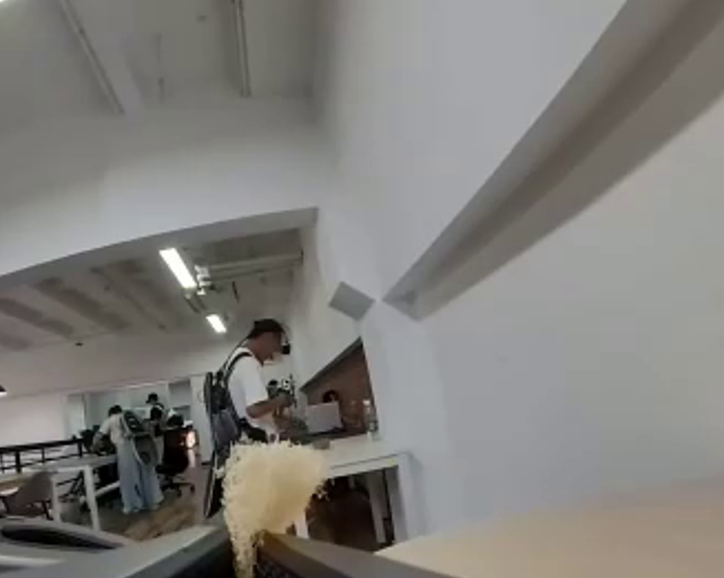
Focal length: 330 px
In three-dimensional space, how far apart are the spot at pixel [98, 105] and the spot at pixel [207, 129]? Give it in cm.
95.9 cm.
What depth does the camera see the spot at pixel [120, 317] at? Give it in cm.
409.3 cm.
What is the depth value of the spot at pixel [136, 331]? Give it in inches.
162.9 in.
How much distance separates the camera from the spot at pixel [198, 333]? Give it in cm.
442.3 cm.
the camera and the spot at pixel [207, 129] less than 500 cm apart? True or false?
True.
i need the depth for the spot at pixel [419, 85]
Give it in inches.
44.0 in.
